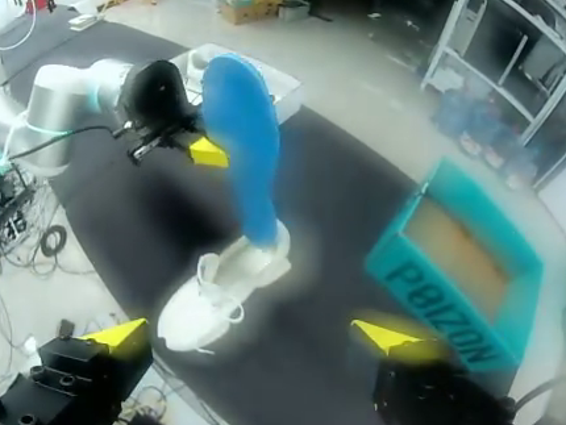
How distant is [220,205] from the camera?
1.914 feet

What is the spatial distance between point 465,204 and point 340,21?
3.65 m

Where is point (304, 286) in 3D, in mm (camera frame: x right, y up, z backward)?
(43, -141, -521)

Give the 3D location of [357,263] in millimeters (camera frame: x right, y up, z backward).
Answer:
(156, -105, -558)

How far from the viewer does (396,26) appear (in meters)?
3.42

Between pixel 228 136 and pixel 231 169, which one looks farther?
pixel 231 169

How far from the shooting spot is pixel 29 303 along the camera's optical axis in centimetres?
98.9

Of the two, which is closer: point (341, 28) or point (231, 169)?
point (231, 169)

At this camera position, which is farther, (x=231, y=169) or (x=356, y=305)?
(x=356, y=305)

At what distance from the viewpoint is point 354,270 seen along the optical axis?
21.65 inches

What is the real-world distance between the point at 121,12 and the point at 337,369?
501.3 centimetres

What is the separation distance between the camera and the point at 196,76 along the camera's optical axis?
0.72 meters

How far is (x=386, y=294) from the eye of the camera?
1.747 ft

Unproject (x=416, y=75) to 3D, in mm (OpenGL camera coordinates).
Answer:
(1539, 1538, -2605)

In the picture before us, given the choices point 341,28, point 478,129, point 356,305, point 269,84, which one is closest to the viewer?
point 356,305

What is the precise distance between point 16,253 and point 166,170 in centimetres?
147.5

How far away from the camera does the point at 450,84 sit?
7.166 ft

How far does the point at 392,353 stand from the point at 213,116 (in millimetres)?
231

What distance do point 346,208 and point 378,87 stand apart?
2.18 metres

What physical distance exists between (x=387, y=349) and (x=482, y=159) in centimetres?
267.4

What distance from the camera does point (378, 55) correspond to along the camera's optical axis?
268.9 centimetres

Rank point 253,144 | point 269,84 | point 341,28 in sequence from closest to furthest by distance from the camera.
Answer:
point 253,144
point 269,84
point 341,28

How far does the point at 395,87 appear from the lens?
2.37 m
